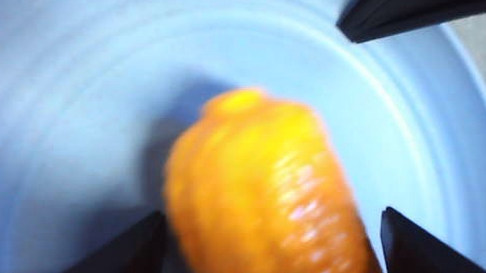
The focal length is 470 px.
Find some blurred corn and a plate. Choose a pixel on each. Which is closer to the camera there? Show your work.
Blurred corn: pixel (268, 224), depth ≈ 10.0 cm
Plate: pixel (62, 49), depth ≈ 12.6 cm
Comparison: 10.0 < 12.6
Closer: blurred corn
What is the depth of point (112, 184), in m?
0.137
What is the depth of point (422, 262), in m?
0.093
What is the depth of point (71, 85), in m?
0.132
